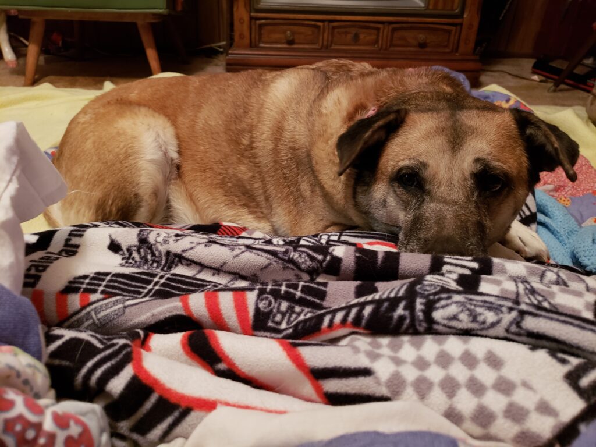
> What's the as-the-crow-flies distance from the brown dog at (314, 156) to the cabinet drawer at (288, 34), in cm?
That's roughly 98.1 cm.
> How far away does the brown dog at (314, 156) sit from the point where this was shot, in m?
Depth: 0.950 m.
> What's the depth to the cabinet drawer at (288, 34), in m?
It's roughly 1.824 m from the lens.
